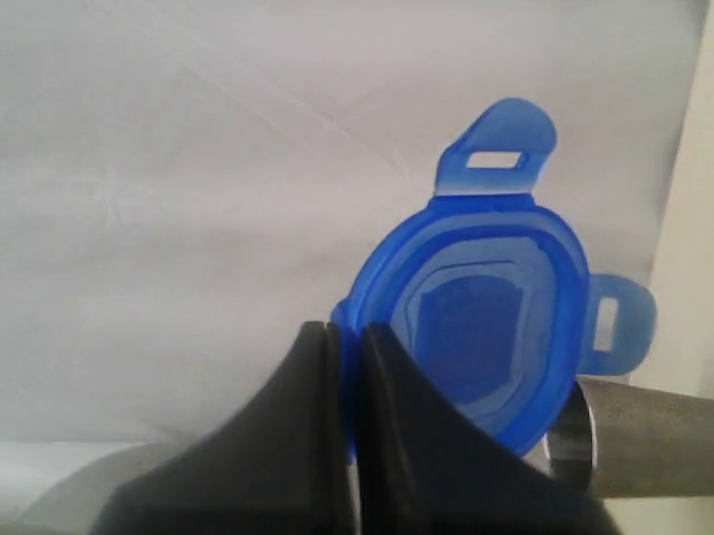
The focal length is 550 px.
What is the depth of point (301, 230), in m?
0.508
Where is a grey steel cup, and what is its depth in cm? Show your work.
Location: (635, 437)
Edge pixels: (629, 386), (629, 497)
Size in the image = 497 - 386 = 111 px
Real size ≈ 6.9 cm
Distance from the camera = focal length * real size / size in the image = 550 * 6.9 / 111 = 34.2 cm
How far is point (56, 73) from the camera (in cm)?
48.9
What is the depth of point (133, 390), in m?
0.539
